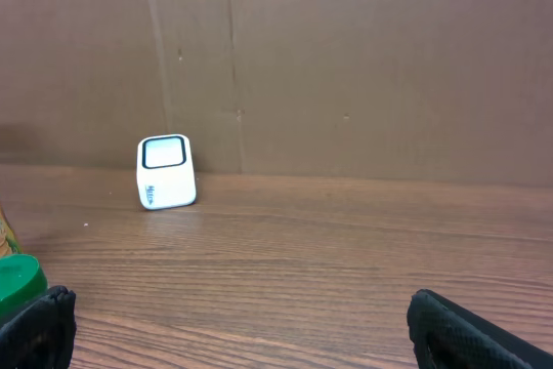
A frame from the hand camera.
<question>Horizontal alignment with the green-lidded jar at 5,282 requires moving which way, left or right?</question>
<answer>Looks like left.</answer>
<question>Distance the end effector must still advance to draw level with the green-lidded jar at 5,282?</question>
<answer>Still 5.4 inches.</answer>
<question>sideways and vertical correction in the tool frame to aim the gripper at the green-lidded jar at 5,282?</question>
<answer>It's 7.9 inches left and 4.5 inches down in the gripper's frame.</answer>
